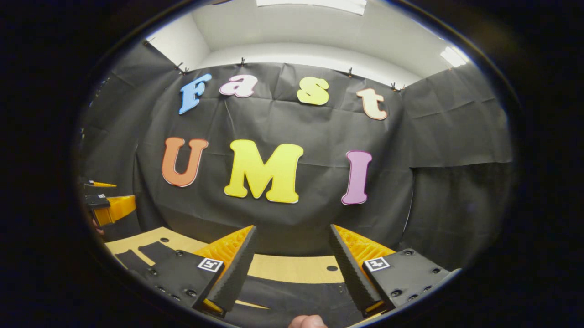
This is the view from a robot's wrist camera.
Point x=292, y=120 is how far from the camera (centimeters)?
73.0 centimeters.
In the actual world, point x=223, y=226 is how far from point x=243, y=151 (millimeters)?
429 millimeters.
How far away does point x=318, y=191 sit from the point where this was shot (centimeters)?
67.2 centimeters.
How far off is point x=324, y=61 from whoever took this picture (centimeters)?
87.1 centimeters.
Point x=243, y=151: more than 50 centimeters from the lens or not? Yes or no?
Yes.
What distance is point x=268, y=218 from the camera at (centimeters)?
61.9 centimeters.
